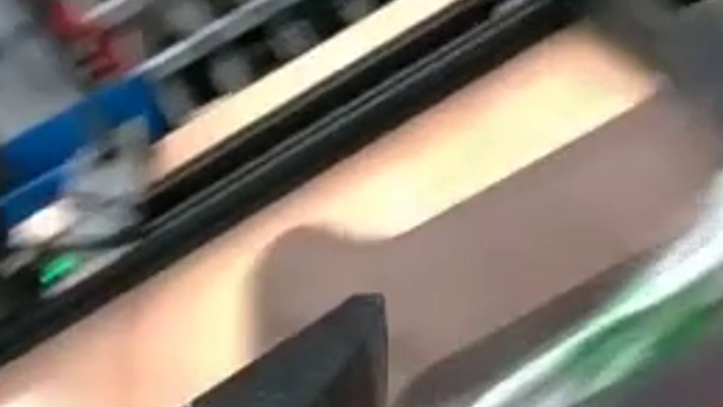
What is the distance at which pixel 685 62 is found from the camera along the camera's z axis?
0.984 ft

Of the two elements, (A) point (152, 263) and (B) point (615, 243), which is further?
(A) point (152, 263)

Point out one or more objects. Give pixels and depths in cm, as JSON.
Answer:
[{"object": "green-and-white toothbrush", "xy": [702, 288], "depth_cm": 22.1}]

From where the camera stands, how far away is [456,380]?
1.051 ft

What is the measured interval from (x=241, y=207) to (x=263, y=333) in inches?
9.48

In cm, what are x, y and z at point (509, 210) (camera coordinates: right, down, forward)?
(5.3, 0.2, 31.7)

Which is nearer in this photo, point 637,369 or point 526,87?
point 637,369

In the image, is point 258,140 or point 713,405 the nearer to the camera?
point 713,405

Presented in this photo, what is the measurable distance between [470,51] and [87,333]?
0.860ft

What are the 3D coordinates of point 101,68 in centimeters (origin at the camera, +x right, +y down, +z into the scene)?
(-64.6, -34.6, 238.1)

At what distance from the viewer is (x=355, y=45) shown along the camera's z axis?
2.087 feet

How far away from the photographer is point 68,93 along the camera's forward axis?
2.585 m

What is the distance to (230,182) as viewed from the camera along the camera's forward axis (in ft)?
1.744

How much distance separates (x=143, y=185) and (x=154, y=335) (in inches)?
5.28

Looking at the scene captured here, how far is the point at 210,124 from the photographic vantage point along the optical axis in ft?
2.132

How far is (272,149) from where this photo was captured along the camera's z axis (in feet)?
1.770

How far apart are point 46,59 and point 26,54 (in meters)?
0.052

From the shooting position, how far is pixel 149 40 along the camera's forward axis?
2.119 m
